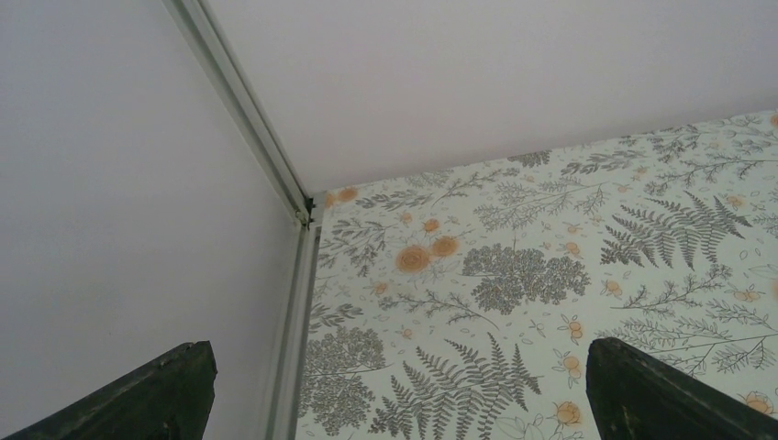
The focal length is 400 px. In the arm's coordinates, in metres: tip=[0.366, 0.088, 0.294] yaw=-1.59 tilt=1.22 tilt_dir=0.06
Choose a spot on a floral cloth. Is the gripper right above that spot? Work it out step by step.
Floral cloth: pixel (498, 260)
Where the gripper would land: below the image
Gap right in the image ~ 0.056 m
Gap up in the image ~ 0.235 m
Image right, in the arm's axes = (cos(yaw), sin(yaw)) = (cos(-1.59), sin(-1.59)) = (-0.019, -1.000)
Image up, in the arm's axes = (-sin(yaw), cos(yaw)) = (1.000, -0.019)
Move = gap right * image right + gap up * image up = 0.056 * (-0.019, -1.000) + 0.235 * (1.000, -0.019) = (0.234, -0.060) m
Goal = tip + move = (0.366, 0.088) + (0.234, -0.060) = (0.600, 0.028) m
Distance to move = sqrt(0.234**2 + (-0.060)**2) = 0.242 m
Lined up (within 0.02 m)? 0.242 >= 0.02, so no
